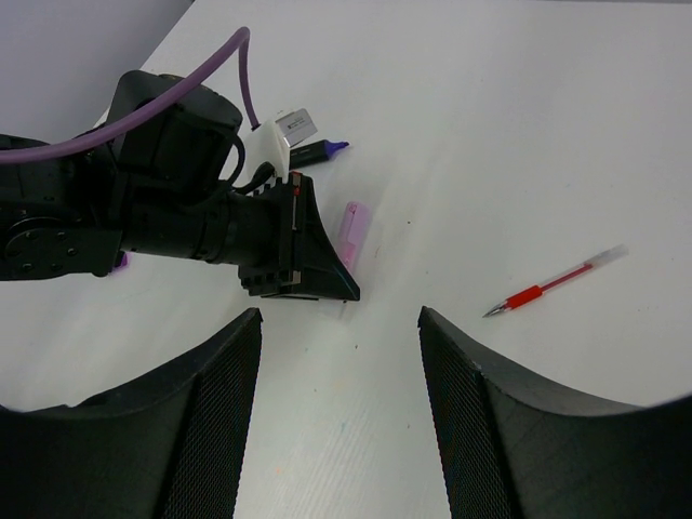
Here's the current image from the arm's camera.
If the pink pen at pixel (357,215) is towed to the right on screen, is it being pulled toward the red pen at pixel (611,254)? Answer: yes
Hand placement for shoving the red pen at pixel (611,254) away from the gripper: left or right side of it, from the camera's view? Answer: left
